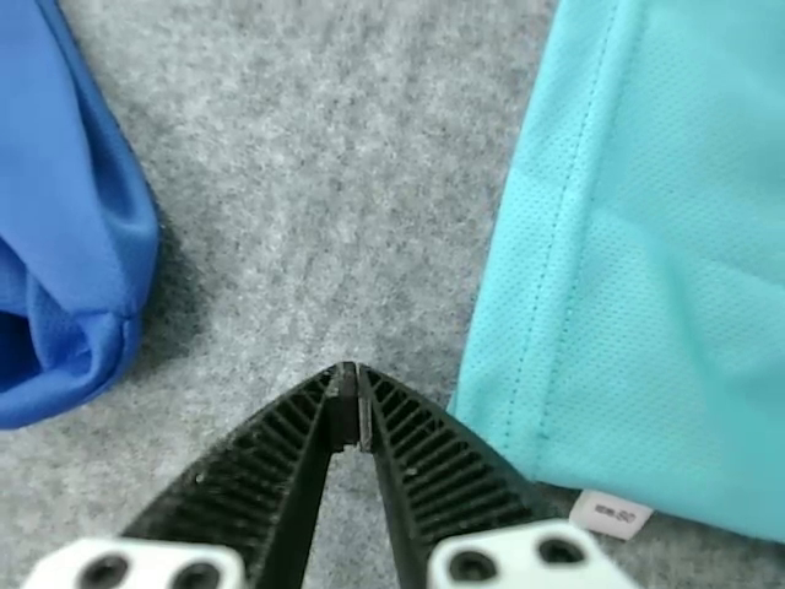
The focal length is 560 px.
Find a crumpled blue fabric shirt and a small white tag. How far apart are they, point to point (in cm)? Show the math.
Crumpled blue fabric shirt: pixel (60, 246), depth: about 11.5 cm
Small white tag: pixel (611, 511), depth: about 12.6 cm
Gap across the image: about 13.1 cm
Depth gap = 12.6 - 11.5 = 1.1 cm
Straight-line distance = sqrt(gap across the image^2 + depth gap^2) = sqrt(13.1^2 + 1.1^2) = 13.1 cm
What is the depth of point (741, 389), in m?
0.122
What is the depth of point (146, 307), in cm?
14.2
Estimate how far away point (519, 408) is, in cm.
12.0
